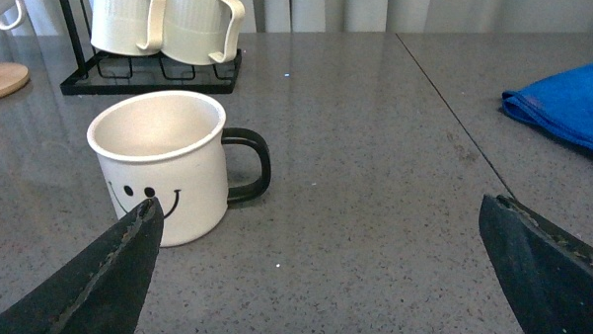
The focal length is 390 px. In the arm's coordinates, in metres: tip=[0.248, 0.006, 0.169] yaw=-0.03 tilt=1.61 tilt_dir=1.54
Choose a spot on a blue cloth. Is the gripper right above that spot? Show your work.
Blue cloth: at (554, 108)
Spot straight below the gripper: below the image
Error right in the image ≈ 0.289 m
Error up in the image ≈ 0.307 m
Image right, in the arm's axes = (cos(yaw), sin(yaw)) = (cos(-0.03), sin(-0.03)) = (1.000, -0.030)
Image up, in the arm's axes = (-sin(yaw), cos(yaw)) = (0.030, 1.000)
Move = error right · image right + error up · image up = 0.289 · (1.000, -0.030) + 0.307 · (0.030, 1.000) = (0.298, 0.298) m
Goal = tip + move = (0.248, 0.006) + (0.298, 0.298) = (0.546, 0.304) m
Distance to move = √(0.298² + 0.298²) = 0.421 m
Lined up (within 0.02 m)? 0.421 ≥ 0.02, so no
